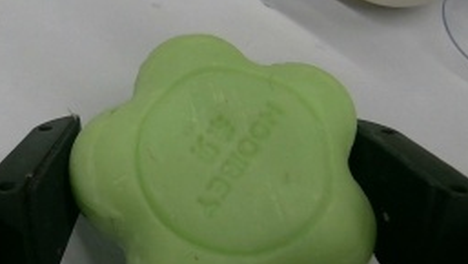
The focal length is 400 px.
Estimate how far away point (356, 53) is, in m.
0.127
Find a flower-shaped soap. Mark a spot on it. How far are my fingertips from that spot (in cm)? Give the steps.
Where the fingertips would meet: at (207, 152), depth: about 11.2 cm
Flower-shaped soap: at (215, 184), depth: about 6.7 cm
Ahead = object depth - fingertip depth = 6.7 - 11.2 = -4.5 cm
Right of the fingertips: about -0.2 cm
Down from the fingertips: about 0.3 cm
Straight-line distance = sqrt(ahead^2 + right^2 + down^2) = sqrt((-4.5)^2 + (-0.2)^2 + 0.3^2) = 4.5 cm
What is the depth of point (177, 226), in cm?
6.5
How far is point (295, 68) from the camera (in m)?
0.077
